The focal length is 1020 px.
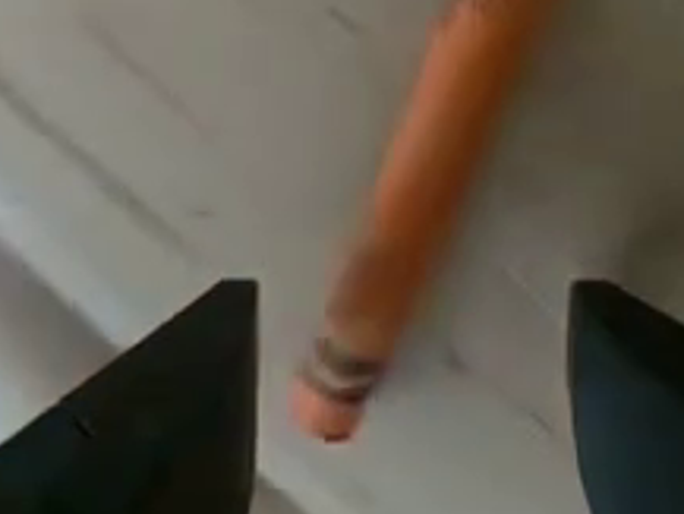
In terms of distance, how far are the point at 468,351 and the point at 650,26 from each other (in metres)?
0.042

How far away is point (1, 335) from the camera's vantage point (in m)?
0.135

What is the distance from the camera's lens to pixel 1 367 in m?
0.137

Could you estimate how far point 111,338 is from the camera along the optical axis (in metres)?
0.130

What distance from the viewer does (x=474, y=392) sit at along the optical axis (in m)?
0.121

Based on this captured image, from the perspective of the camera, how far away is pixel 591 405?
9.9 cm

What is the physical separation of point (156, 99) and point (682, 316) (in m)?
0.063

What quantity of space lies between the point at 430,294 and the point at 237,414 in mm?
35

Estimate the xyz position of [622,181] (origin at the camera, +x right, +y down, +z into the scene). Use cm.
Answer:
(2.9, -0.8, 10.6)

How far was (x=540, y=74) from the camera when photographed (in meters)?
0.103

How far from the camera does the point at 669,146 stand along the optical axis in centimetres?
10.3

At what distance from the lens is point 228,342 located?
0.088 metres

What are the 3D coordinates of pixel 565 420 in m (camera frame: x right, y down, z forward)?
(0.026, 0.018, 0.119)

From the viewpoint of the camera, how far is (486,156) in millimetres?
108

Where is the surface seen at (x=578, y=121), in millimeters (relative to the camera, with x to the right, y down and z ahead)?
(24, -14, 104)

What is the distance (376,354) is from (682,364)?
0.040 metres

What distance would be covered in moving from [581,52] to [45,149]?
0.207 feet
